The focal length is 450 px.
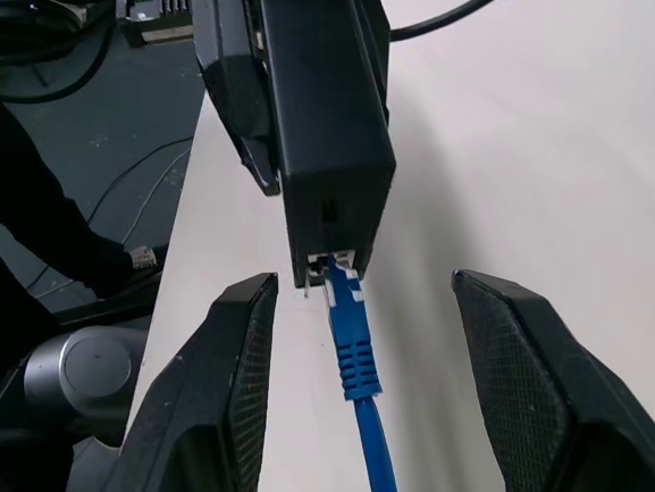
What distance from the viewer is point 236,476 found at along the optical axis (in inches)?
2.52

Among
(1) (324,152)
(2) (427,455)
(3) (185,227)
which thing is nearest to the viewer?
(1) (324,152)

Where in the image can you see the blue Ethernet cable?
[357, 352]

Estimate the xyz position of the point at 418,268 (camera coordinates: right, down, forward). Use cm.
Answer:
(4.8, 1.2, 23.8)

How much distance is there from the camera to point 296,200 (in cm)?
8.1

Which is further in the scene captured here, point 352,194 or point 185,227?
point 185,227

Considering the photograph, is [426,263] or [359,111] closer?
[359,111]

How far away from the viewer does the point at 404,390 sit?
0.660 ft

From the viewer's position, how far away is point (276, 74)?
3.32 inches

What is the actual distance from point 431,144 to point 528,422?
9.59 inches

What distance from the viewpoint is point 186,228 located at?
285 mm

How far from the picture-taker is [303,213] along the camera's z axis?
0.278 feet

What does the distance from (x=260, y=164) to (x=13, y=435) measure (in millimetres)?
373

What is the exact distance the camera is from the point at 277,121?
0.082 meters

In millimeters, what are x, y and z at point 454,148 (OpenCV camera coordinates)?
(81, -62, 286)

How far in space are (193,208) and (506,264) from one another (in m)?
0.194

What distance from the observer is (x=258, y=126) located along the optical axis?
0.312 feet
